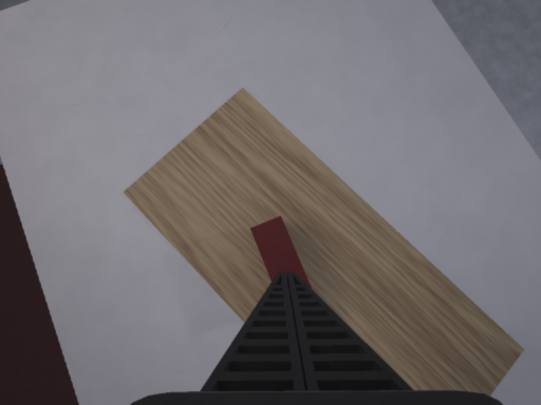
Input: the depth at the block at column 277, row 248?
Output: About 26.9 cm.
Input: Find the depth of point column 40, row 134.
Output: About 33.2 cm.
Input: Depth reading at point column 100, row 52?
Output: About 35.4 cm.
Input: point column 522, row 247 further from lens than point column 35, row 369
Answer yes or no.
Output: No.
